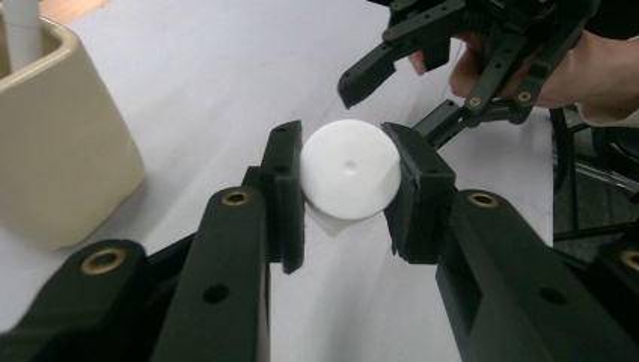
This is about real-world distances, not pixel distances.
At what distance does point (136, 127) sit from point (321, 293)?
0.20 meters

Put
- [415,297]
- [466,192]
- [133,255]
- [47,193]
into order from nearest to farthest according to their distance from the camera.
[133,255] < [466,192] < [47,193] < [415,297]

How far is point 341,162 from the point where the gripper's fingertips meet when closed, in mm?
8

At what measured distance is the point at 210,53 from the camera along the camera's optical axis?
33.6 centimetres

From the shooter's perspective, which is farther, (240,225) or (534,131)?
(534,131)

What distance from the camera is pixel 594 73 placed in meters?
0.20

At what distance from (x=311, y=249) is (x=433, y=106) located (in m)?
0.19

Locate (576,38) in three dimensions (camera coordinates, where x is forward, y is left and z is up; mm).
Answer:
(168, -133, 74)

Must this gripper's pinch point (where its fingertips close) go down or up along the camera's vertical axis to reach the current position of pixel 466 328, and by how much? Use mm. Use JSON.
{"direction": "down", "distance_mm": 37}

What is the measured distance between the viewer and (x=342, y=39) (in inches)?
14.76

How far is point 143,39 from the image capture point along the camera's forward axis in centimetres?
33.9

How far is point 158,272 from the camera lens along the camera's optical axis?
71mm

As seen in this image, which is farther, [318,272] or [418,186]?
[318,272]

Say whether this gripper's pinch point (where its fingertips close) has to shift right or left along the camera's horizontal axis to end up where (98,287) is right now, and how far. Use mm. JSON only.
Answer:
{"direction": "left", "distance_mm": 42}

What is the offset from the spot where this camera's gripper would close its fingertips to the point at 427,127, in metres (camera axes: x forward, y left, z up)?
(0.062, -0.051, 0.023)

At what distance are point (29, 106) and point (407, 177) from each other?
0.527ft

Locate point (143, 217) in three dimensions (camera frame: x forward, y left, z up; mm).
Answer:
(219, 118, -25)

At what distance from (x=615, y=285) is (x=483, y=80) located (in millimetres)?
136

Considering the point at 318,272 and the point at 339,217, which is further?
the point at 318,272

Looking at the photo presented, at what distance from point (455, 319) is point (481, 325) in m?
0.01

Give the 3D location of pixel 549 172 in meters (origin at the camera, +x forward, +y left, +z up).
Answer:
(0.282, -0.199, 0.007)

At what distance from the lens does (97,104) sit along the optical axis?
170 millimetres

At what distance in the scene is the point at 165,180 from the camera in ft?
0.78

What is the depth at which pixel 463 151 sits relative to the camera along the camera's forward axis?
286 millimetres

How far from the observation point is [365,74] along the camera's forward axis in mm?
199

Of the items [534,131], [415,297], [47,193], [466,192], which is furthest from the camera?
[534,131]

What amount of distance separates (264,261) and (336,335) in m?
0.14
